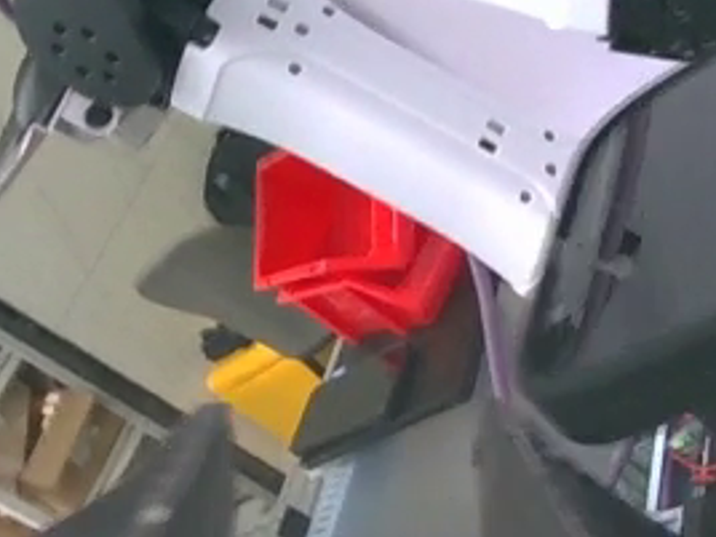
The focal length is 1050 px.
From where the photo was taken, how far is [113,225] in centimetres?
287.3

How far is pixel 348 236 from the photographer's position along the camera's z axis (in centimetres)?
89.4

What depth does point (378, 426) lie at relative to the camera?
2.710 ft

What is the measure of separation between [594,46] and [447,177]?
0.395 metres

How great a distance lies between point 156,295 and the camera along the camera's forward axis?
2.239 metres

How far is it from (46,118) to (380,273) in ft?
0.919

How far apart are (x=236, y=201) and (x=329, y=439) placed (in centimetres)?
203.4

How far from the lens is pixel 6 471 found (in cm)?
262.2

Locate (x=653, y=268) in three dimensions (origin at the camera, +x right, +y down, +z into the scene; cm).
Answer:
(3.7, 0.0, 13.0)

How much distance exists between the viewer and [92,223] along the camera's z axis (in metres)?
2.844

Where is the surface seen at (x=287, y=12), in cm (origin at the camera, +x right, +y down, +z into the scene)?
(-2.9, -10.4, 42.7)

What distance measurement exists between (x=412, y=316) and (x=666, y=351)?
742 mm

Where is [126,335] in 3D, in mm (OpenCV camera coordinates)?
(-623, 181, 2818)

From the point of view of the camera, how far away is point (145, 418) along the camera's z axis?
280.6 centimetres

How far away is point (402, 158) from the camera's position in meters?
0.430

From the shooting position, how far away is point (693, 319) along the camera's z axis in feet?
0.379
